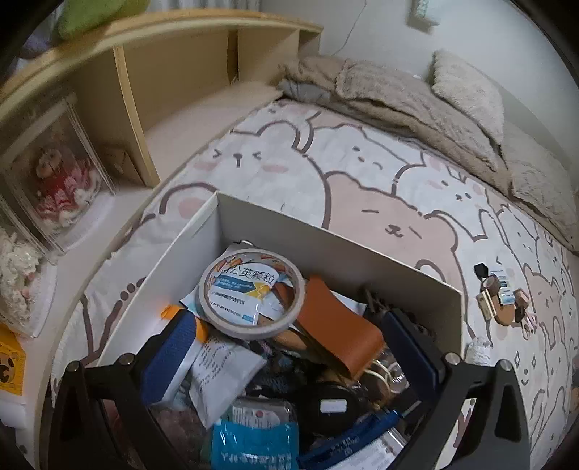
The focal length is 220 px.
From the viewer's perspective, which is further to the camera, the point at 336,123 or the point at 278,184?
the point at 336,123

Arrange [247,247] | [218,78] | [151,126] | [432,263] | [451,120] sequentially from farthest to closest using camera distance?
[218,78], [451,120], [151,126], [432,263], [247,247]

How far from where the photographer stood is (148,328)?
0.480ft

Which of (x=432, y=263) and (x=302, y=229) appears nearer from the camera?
(x=302, y=229)

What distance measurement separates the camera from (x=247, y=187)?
1.192ft

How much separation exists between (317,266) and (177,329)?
0.509ft

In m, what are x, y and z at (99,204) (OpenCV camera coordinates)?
(-0.319, -0.075, 0.273)

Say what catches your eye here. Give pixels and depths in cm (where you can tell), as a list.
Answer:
- clear case [54,180]
- folded blanket [416,101]: 51.4 cm
- white box [362,253]: 18.6 cm

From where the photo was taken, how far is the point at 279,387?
5.68 inches

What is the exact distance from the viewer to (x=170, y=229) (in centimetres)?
28.4

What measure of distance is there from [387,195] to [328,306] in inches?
13.02

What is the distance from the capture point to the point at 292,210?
0.352m

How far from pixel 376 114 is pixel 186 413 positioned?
0.785 metres

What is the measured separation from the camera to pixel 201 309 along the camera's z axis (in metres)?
0.172

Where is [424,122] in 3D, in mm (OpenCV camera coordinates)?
(442, -405, 533)

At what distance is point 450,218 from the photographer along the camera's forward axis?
408mm

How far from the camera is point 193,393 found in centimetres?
13.2

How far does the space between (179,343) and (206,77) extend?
2.712 feet
